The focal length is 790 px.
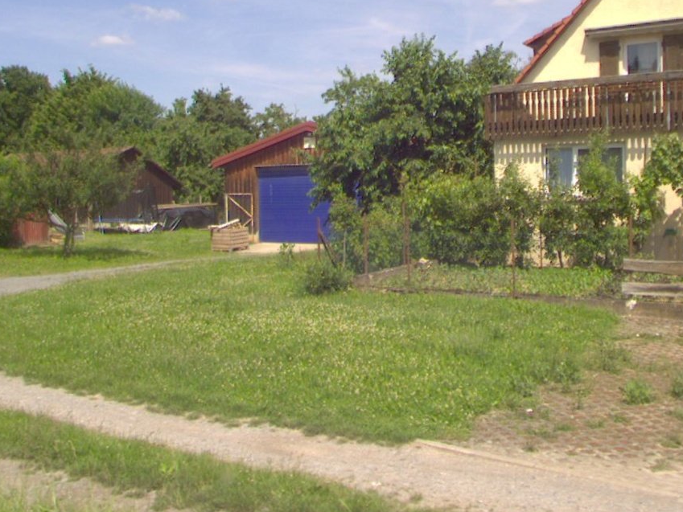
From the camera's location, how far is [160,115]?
61.9 meters

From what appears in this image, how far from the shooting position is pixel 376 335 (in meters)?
9.89

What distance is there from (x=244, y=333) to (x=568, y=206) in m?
10.7

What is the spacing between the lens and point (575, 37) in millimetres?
21379

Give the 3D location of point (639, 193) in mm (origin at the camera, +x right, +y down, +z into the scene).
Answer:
(6822, -1393, 18031)

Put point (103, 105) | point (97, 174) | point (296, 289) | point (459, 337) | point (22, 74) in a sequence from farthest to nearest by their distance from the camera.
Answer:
point (22, 74) → point (103, 105) → point (97, 174) → point (296, 289) → point (459, 337)

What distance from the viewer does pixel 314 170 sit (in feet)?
89.5

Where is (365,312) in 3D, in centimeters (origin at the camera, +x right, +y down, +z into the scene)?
(37, 81, 1211)

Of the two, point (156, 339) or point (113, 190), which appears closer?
point (156, 339)

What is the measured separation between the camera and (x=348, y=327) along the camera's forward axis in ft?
35.7

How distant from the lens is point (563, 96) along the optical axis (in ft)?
63.8

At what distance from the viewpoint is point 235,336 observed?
10.1 m

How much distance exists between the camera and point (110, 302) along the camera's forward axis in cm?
1325

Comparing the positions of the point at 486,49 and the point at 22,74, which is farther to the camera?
the point at 22,74

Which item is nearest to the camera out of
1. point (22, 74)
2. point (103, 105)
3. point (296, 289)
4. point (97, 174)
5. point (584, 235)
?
point (296, 289)

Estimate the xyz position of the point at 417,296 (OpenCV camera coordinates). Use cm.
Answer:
(129, 67, 1363)

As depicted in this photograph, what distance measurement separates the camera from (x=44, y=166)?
2531 centimetres

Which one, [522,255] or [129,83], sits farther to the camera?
[129,83]

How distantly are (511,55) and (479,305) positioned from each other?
16938 mm

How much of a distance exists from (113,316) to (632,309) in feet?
26.0

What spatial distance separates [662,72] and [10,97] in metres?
58.5

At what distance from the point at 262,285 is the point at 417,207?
5225mm

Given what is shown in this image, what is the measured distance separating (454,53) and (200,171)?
1168 inches
